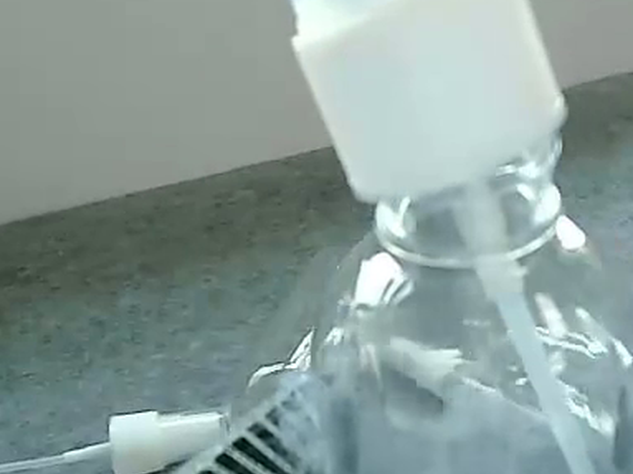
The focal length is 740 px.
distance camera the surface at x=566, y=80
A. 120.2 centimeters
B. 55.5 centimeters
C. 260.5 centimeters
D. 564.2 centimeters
B. 55.5 centimeters
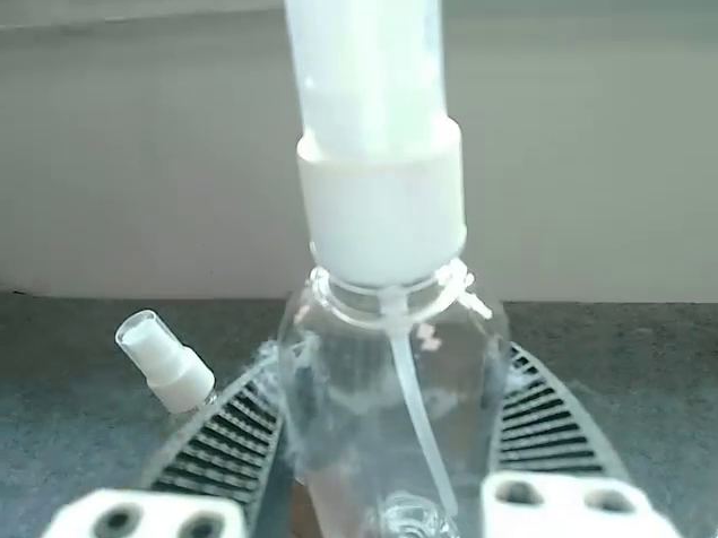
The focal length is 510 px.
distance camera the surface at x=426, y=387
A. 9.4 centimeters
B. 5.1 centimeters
A. 9.4 centimeters
